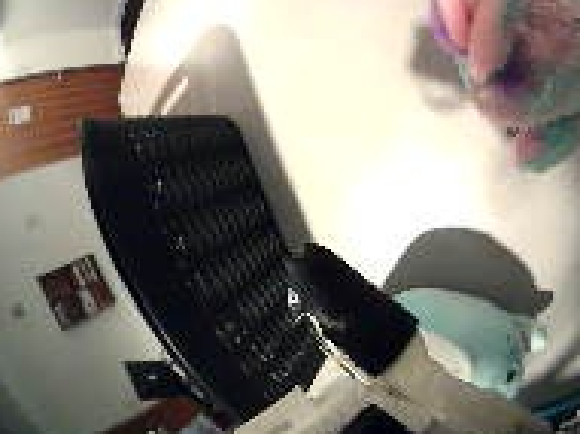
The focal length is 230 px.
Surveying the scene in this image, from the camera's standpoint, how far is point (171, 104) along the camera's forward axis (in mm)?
285

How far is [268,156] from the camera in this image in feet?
0.664

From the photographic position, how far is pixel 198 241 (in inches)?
6.61

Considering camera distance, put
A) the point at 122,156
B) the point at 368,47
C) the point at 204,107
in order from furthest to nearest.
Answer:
the point at 204,107, the point at 122,156, the point at 368,47

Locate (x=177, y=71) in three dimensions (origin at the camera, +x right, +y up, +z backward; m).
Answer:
(-0.156, 0.183, -0.245)

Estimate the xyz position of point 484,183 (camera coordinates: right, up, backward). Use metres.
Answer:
(0.113, 0.013, -0.105)

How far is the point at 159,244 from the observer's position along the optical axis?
0.146 meters

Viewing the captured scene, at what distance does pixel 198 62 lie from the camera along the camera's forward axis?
21.2cm

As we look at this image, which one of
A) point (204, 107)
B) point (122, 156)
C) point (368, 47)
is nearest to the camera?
point (368, 47)

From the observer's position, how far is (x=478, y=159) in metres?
0.102

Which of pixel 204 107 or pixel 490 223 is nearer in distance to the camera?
pixel 490 223

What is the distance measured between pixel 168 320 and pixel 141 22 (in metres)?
0.470

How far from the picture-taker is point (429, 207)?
133 millimetres

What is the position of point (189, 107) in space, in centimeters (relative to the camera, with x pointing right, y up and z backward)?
(-13.1, 13.2, -25.6)

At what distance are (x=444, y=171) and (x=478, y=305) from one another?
87mm

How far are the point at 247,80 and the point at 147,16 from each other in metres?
0.307

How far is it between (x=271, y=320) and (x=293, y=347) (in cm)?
4.1

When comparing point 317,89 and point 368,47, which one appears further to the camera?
point 317,89

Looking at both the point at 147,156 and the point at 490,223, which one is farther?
the point at 147,156

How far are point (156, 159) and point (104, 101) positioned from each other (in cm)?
320.7

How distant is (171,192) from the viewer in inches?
6.10

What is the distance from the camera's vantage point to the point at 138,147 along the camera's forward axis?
0.139 metres

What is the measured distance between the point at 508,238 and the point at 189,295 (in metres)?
0.212
